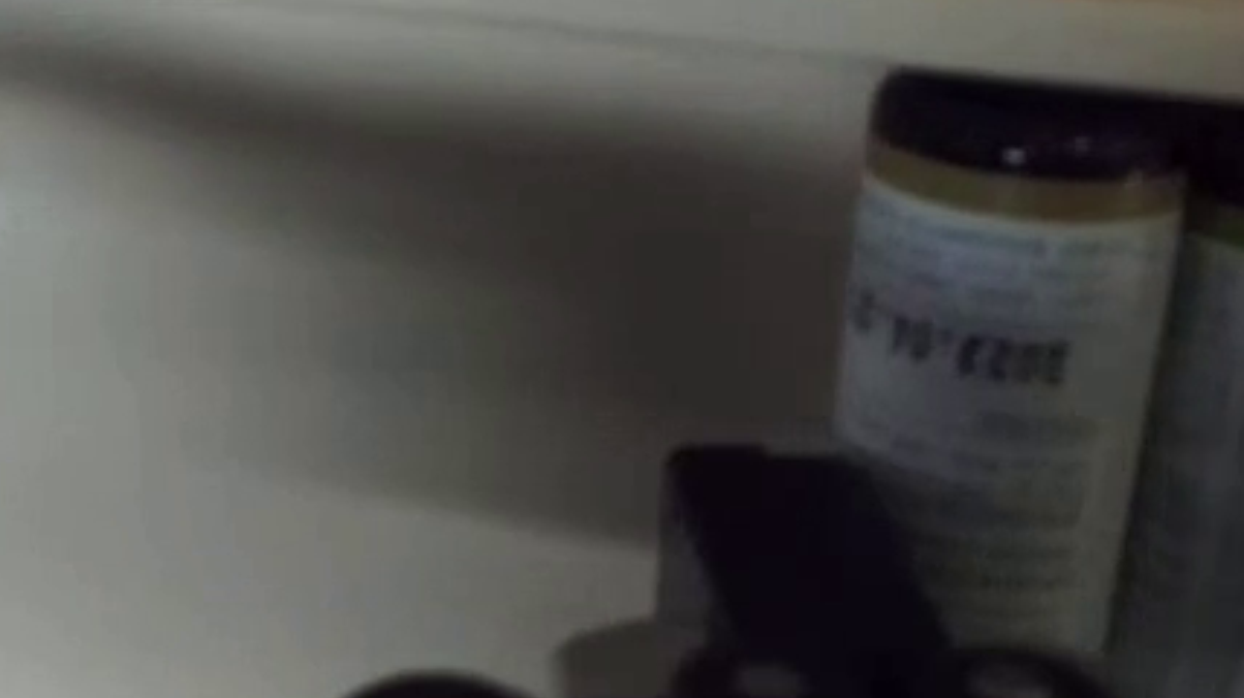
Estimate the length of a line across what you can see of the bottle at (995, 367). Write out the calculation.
True size ~ 2.3 cm
Opposite edges: (837, 344), (1150, 390)
Apparent size = sqrt((1150 - 837)**2 + (390 - 344)**2) = 316 px
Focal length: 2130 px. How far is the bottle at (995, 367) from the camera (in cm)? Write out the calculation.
Distance = focal length * true size / apparent size = 2130 * 2.3 / 316 = 15.5 cm
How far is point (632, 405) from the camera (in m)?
0.18
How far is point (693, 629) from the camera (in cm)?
15.0
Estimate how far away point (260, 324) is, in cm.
17.8
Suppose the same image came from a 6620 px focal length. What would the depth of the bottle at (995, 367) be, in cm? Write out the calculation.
Distance = focal length * true size / apparent size = 6620 * 2.3 / 316 = 48.2 cm
